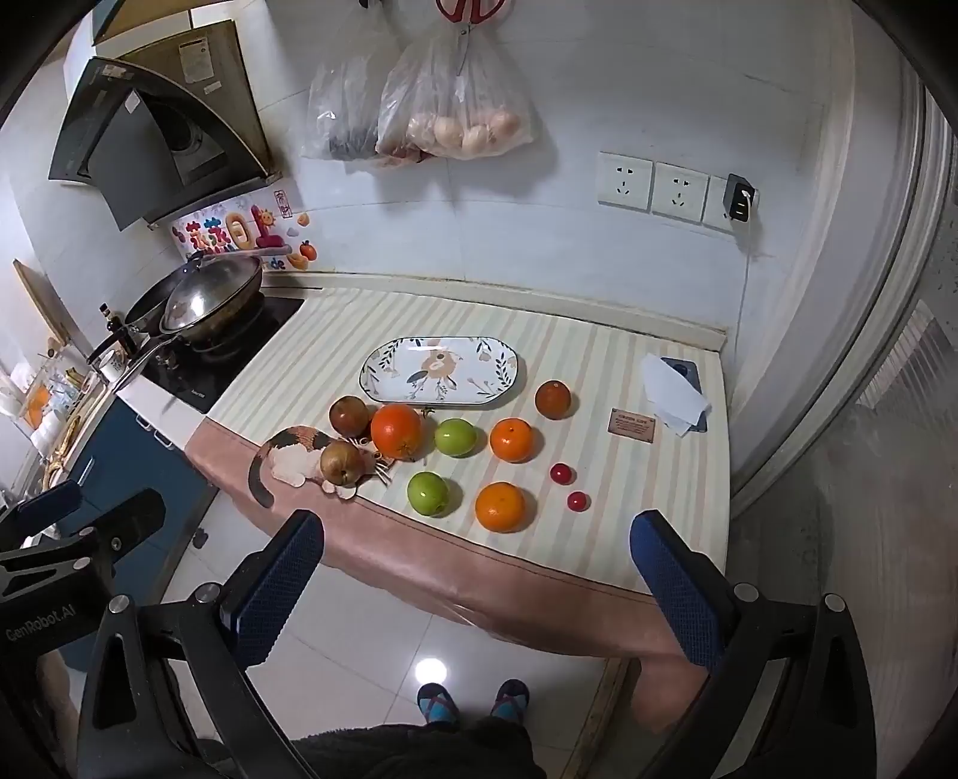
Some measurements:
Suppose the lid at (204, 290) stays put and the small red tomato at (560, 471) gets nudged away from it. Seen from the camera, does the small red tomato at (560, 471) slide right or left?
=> Right.
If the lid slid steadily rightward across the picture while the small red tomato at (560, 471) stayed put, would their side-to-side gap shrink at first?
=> Yes.
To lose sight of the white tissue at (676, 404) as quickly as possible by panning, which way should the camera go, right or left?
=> Left.
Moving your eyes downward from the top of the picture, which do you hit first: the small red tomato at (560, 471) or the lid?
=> The lid.
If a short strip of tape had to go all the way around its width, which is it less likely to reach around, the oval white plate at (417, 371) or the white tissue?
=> The oval white plate.
